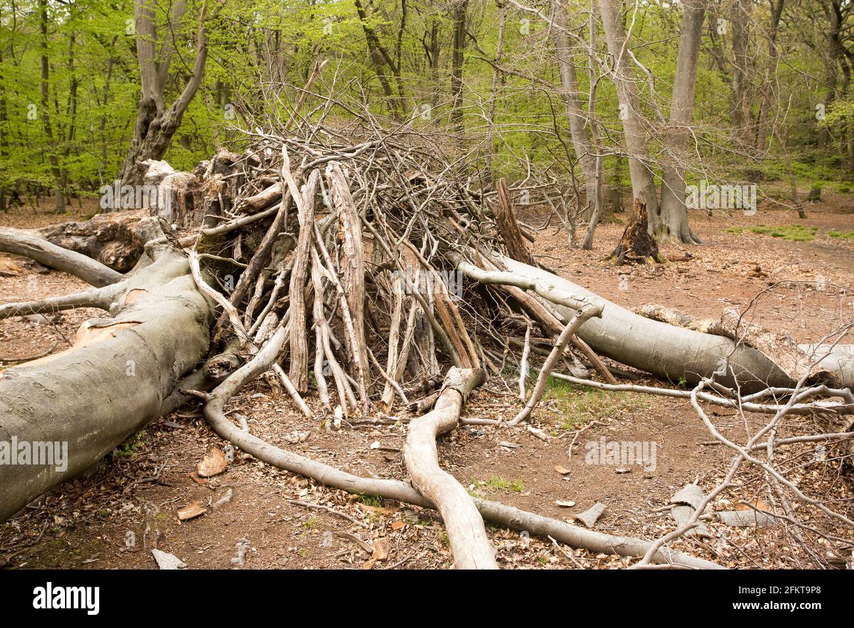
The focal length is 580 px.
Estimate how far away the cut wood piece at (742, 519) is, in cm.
343.4
